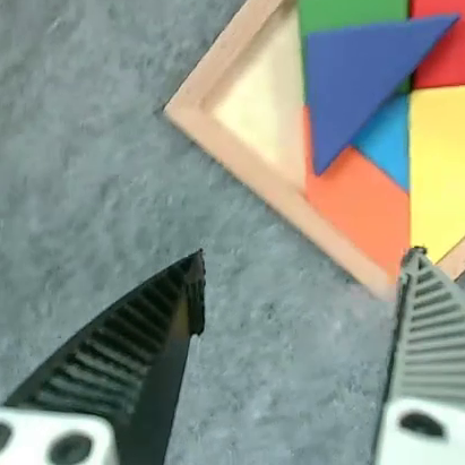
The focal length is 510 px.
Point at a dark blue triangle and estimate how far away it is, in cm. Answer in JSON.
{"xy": [355, 66], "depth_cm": 16.5}
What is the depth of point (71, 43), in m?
0.200
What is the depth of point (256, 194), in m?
0.199
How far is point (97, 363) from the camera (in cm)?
9.1
